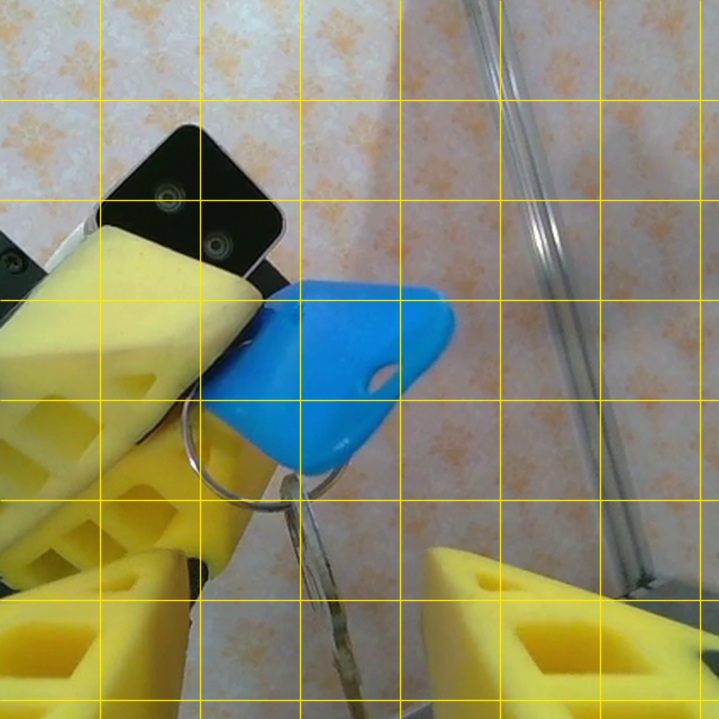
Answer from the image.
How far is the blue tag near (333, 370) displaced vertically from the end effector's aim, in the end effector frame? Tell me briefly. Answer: Move 3.9 centimeters up.
